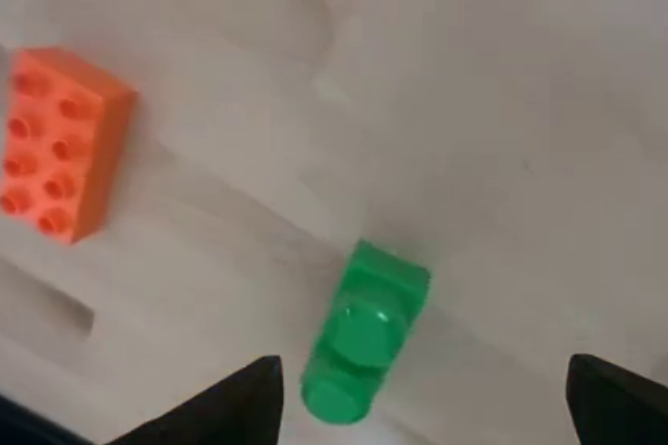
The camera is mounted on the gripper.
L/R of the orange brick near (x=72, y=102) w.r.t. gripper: left
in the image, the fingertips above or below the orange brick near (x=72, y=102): below
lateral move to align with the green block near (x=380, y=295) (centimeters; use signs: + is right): -0.8
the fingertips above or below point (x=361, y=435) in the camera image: above
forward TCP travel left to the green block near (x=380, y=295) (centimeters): 6.8
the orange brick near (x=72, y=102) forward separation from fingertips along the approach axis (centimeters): 8.6
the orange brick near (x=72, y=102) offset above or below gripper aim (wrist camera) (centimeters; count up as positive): 5.4
